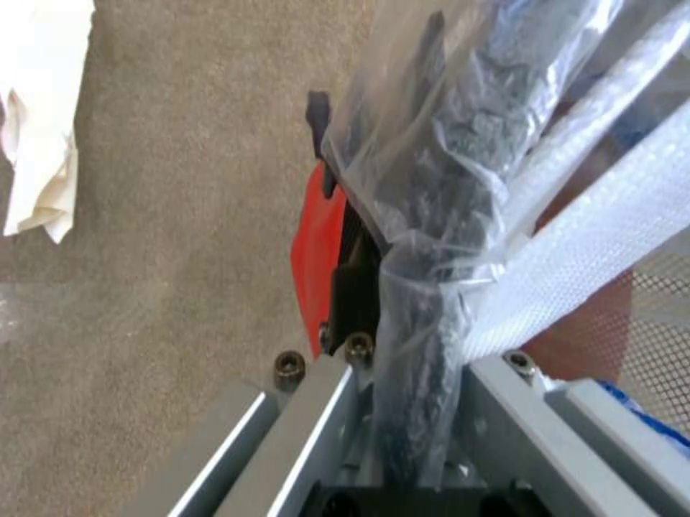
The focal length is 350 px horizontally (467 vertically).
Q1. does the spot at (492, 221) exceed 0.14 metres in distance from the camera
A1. nope

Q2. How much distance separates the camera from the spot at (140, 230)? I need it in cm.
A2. 39.3 centimetres

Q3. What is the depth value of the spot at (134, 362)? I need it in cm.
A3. 38.8 centimetres

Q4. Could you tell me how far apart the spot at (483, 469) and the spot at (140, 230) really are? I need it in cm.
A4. 40.9 centimetres

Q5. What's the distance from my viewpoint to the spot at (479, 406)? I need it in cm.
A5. 8.4 centimetres

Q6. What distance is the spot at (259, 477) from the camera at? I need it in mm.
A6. 65 millimetres

